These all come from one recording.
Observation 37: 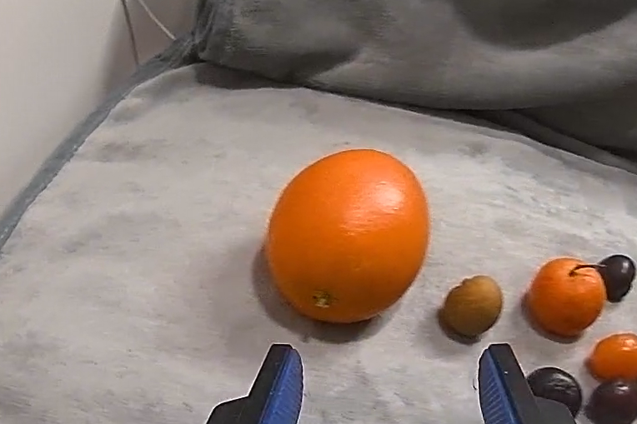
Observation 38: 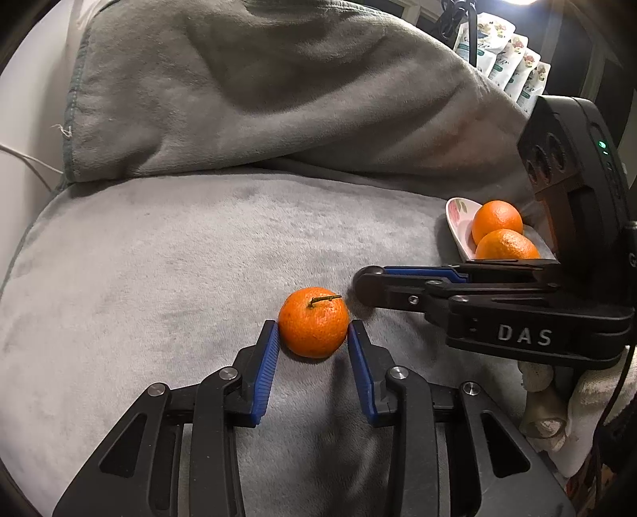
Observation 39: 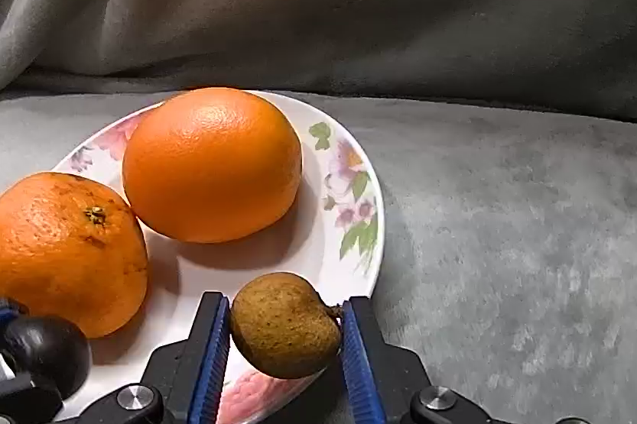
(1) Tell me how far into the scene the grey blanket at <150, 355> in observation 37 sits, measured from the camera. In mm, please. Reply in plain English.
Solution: Its depth is about 167 millimeters.
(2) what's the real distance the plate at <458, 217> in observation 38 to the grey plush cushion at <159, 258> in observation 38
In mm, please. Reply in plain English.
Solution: Around 286 millimeters.
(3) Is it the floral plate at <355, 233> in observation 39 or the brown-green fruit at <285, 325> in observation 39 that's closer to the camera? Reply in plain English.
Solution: That's the brown-green fruit.
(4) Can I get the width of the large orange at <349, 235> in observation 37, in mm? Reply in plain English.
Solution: 62 millimeters wide.
